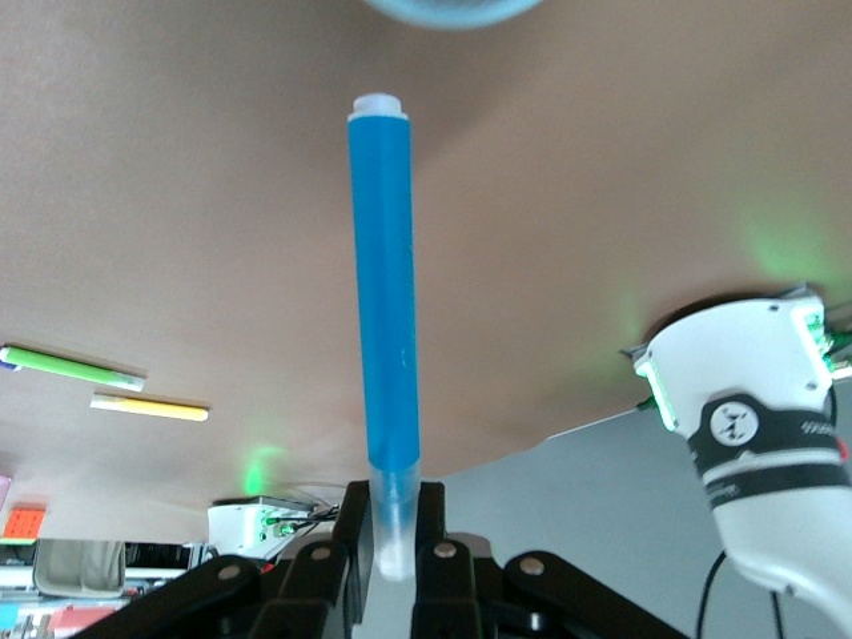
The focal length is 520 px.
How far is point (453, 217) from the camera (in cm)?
37.8
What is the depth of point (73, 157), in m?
0.313
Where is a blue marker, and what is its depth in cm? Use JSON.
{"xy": [380, 132], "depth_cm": 12.4}
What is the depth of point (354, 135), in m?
0.126
